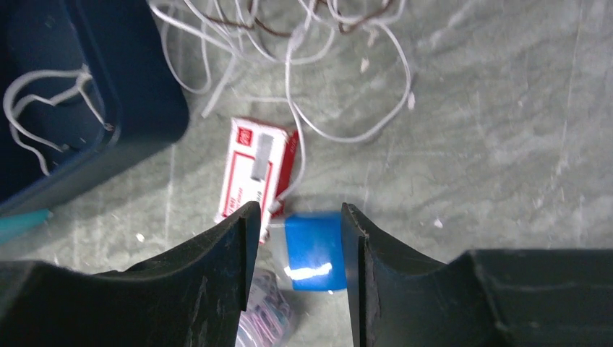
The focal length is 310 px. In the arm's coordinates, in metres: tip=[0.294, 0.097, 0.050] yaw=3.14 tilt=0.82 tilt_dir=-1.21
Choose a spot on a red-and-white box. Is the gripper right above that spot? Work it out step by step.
Red-and-white box: at (262, 144)
Spot straight below the gripper: (328, 195)
Gap right in the picture ≈ -0.035 m
Gap up in the picture ≈ 0.030 m
Picture right, in the arm's axes = (cos(yaw), sin(yaw)) = (cos(3.14), sin(3.14)) = (-1.000, 0.002)
Picture up, in the arm's axes = (-sin(yaw), cos(yaw)) = (-0.002, -1.000)
Move = gap right × picture right + gap up × picture up = -0.035 × (-1.000, 0.002) + 0.030 × (-0.002, -1.000) = (0.035, -0.030) m
New position = tip + move = (0.294, 0.097) + (0.035, -0.030) = (0.329, 0.067) m
Distance to move = √(0.035² + (-0.030)²) = 0.046 m
Lined up (within 0.02 m)? 0.046 ≥ 0.02, so no
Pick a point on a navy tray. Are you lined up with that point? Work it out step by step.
Navy tray: at (60, 34)
Spot straight below the gripper: (328, 195)
Gap right in the picture ≈ -0.222 m
Gap up in the picture ≈ 0.117 m
Picture right, in the arm's axes = (cos(yaw), sin(yaw)) = (cos(3.14), sin(3.14)) = (-1.000, 0.002)
Picture up, in the arm's axes = (-sin(yaw), cos(yaw)) = (-0.002, -1.000)
Move = gap right × picture right + gap up × picture up = -0.222 × (-1.000, 0.002) + 0.117 × (-0.002, -1.000) = (0.222, -0.117) m
New position = tip + move = (0.294, 0.097) + (0.222, -0.117) = (0.516, -0.020) m
Distance to move = √(0.222² + (-0.117)²) = 0.251 m
Lined up (within 0.02 m)? 0.251 ≥ 0.02, so no
